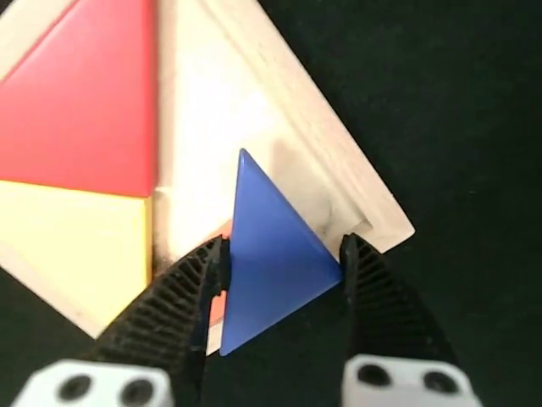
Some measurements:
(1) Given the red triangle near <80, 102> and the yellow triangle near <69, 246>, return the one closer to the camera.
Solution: the red triangle
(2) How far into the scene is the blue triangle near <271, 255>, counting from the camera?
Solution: approx. 5.0 inches
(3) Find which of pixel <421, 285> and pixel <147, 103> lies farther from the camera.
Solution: pixel <421, 285>
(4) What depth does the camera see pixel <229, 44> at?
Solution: approx. 4.3 inches
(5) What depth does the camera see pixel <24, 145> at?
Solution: approx. 4.6 inches
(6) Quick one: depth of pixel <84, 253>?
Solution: approx. 5.3 inches
